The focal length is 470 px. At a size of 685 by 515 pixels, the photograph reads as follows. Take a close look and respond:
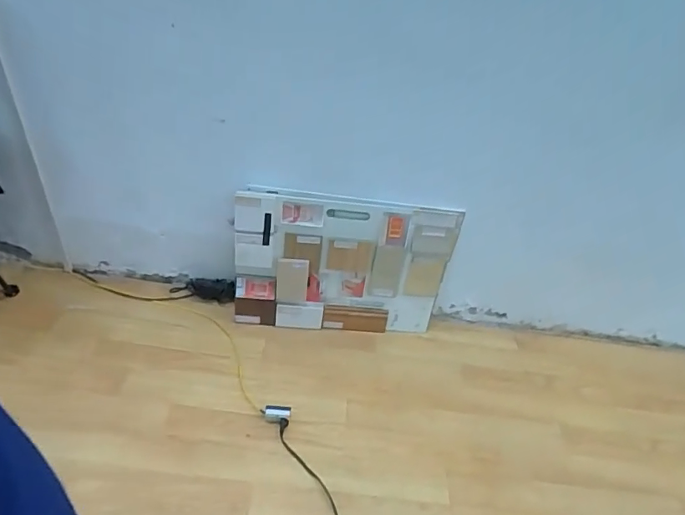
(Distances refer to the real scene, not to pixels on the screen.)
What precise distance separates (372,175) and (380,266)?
0.345m

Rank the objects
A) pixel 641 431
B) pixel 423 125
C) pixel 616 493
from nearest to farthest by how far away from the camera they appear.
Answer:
pixel 423 125
pixel 616 493
pixel 641 431

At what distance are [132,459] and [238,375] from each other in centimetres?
36.7

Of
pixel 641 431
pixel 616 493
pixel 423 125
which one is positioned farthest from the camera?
pixel 641 431

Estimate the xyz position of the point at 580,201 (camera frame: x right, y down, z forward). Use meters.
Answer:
(0.786, -0.183, 1.548)

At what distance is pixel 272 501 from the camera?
1207mm

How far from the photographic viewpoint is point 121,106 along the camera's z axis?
3.982 feet

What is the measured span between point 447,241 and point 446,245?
16 millimetres

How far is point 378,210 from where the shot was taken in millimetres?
1419

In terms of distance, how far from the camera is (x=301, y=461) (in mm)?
1295

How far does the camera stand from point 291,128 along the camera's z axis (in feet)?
3.505

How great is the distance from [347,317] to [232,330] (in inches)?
15.61

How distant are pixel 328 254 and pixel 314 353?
344 millimetres

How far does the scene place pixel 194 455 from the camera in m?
1.266

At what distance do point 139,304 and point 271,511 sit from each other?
0.846m

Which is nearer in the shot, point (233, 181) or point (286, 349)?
point (233, 181)

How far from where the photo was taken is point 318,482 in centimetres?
126.3

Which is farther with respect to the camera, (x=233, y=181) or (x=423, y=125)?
(x=233, y=181)

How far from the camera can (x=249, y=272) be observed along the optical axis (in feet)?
5.000

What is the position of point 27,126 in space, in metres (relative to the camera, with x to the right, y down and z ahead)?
(-0.916, -0.380, 1.364)

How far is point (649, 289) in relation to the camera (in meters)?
1.721

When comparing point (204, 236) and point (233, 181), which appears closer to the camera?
point (233, 181)

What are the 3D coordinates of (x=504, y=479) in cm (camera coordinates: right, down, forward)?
(45.7, 62.4, 132.0)
